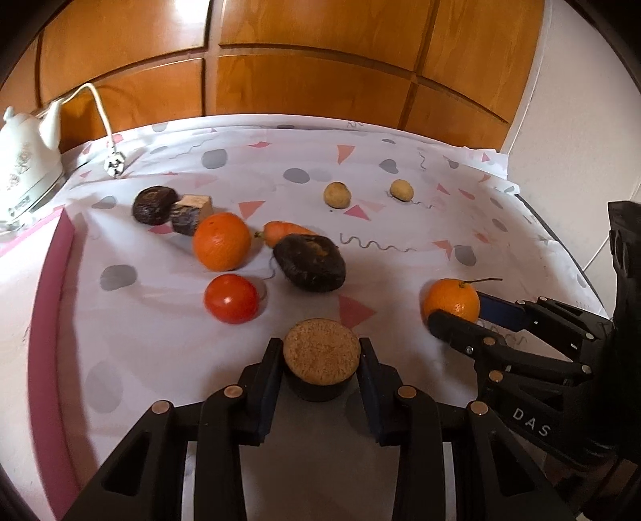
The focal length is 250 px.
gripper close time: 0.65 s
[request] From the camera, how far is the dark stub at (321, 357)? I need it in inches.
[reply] 4.1 inches
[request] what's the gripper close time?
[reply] The gripper close time is 0.65 s.
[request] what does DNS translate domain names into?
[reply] IP addresses
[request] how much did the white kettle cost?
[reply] Can't tell the kettle's price from a photo.
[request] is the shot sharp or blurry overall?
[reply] mostly sharp
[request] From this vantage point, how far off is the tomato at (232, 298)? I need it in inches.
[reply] 4.8 inches
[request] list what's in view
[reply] tomato, orange fruits, a carrot-like piece, dark wrinkled items, small round tan items, cork-topped piece, kettle, plug, black grippers, patterned cloth
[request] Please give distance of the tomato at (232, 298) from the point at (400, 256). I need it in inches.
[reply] 5.6 inches
